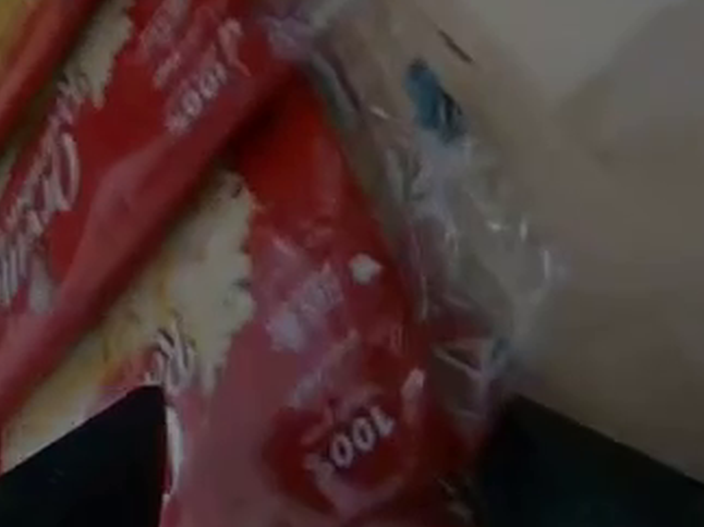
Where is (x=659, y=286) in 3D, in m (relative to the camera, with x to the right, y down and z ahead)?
(0.041, 0.003, 0.100)

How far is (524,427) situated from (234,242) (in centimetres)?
5.7

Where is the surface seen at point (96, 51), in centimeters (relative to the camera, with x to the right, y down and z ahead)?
(-5.3, -4.4, 14.3)

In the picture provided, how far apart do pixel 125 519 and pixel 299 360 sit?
0.129ft

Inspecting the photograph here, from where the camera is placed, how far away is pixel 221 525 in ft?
0.39

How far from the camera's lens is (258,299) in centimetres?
11.7

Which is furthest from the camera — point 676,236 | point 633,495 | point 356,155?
point 356,155

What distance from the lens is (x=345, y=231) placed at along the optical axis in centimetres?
10.6

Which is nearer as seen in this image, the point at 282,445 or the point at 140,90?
the point at 282,445

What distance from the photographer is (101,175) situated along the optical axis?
140 millimetres

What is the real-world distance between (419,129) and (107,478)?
0.07 m

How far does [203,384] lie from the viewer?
12.3 centimetres

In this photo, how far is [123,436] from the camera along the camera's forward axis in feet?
0.27

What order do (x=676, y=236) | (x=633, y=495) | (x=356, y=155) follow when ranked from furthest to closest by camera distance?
(x=356, y=155)
(x=676, y=236)
(x=633, y=495)

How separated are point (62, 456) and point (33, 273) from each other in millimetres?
90

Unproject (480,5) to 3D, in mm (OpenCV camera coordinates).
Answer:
(20, -41, 117)

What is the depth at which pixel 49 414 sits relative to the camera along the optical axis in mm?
158

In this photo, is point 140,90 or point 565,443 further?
point 140,90

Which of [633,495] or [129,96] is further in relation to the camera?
[129,96]

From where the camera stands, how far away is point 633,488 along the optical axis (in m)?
0.07

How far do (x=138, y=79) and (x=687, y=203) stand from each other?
9.6 centimetres

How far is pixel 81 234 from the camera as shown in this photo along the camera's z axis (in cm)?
14.3

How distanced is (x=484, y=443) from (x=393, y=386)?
16 millimetres
